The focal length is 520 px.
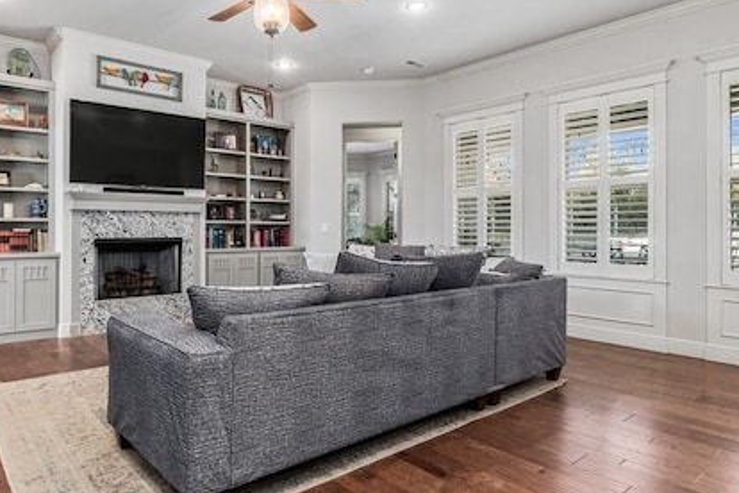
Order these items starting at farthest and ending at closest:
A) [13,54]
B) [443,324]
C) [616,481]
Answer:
1. [13,54]
2. [443,324]
3. [616,481]

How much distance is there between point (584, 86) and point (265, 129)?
395cm

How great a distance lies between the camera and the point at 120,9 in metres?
4.26

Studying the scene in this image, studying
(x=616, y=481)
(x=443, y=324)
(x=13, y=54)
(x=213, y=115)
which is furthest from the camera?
(x=213, y=115)

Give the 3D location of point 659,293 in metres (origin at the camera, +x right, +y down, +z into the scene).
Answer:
(2.54, 0.41, 4.84)

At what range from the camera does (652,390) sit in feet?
12.1

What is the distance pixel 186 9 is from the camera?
4.33m

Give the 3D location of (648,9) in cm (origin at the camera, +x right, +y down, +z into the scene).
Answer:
(242, -208, 471)

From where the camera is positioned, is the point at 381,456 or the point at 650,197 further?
the point at 650,197

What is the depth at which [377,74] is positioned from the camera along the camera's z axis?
6368mm

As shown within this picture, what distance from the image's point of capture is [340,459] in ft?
7.95

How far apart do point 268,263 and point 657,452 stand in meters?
4.90

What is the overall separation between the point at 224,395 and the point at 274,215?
210 inches

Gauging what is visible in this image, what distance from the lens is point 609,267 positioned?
5.14m

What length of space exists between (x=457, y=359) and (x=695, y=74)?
3.49 m

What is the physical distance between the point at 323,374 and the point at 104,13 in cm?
398

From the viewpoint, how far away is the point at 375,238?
876 centimetres

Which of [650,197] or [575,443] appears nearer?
[575,443]

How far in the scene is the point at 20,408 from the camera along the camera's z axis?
2890 millimetres

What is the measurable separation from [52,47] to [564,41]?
17.0ft

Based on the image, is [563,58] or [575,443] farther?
[563,58]

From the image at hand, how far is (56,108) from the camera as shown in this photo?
4.85 meters

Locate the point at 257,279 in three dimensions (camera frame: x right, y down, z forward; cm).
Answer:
(-144, 41, 648)
